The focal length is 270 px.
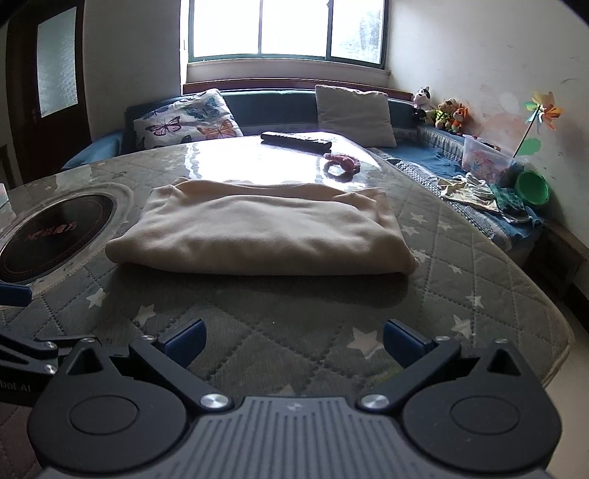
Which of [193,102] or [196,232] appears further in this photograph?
[193,102]

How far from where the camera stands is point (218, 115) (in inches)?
57.41

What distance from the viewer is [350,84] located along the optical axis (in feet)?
7.282

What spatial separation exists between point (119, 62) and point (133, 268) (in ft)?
6.748

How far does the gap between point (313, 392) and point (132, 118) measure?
1975 mm

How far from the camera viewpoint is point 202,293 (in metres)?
0.203

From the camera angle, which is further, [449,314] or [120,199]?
[120,199]

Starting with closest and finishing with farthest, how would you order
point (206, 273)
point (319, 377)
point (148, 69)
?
point (319, 377), point (206, 273), point (148, 69)

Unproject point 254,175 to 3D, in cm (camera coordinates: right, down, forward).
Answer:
(-6.2, -11.9, 39.7)

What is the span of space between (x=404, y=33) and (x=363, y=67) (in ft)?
1.997

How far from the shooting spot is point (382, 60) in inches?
92.10

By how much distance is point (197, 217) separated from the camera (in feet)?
0.827

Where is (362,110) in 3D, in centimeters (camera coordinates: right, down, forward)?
(47.8, -104.2, 172.9)

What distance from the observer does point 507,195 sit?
3.545 feet

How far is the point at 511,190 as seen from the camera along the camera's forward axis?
1.080 m

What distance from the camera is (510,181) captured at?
1.195 metres

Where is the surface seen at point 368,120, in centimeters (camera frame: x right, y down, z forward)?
(52.6, -97.3, 175.9)

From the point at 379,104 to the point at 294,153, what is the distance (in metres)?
1.662

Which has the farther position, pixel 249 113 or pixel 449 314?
pixel 249 113

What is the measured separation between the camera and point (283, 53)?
7.047 ft

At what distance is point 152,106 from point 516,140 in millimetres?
2436

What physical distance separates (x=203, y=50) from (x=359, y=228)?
2.722 meters

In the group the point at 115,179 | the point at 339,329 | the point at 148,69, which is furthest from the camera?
the point at 148,69
